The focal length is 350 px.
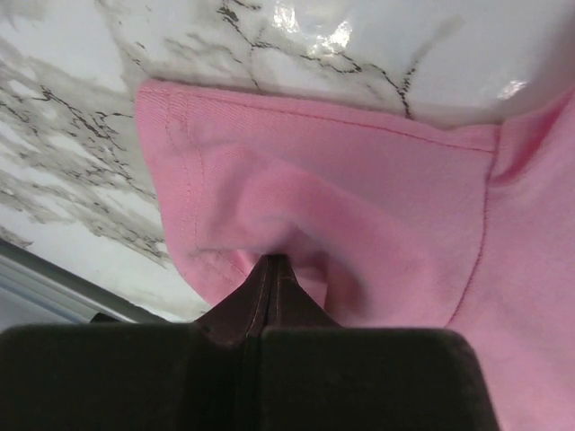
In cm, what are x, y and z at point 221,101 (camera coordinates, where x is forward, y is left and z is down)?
(10.5, 2.0, -3.5)

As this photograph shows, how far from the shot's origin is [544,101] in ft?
0.252

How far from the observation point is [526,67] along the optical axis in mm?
74

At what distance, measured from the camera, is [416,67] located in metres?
0.082

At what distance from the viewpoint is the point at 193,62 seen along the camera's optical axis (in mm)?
102

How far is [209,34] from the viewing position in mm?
95

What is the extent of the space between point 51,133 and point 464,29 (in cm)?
16.0

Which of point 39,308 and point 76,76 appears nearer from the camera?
point 76,76

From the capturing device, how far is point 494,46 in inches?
2.90

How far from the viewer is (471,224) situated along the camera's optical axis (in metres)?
0.101

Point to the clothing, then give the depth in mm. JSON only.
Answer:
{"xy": [359, 197], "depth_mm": 110}

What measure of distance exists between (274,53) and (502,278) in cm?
9.6

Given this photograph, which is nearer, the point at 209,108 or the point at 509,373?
the point at 209,108

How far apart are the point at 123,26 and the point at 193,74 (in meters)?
0.024

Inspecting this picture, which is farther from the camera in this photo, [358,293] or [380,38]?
[358,293]

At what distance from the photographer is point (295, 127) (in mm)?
101

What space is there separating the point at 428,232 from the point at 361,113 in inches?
1.67

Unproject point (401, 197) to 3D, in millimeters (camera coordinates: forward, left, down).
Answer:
(103, -33, -7)
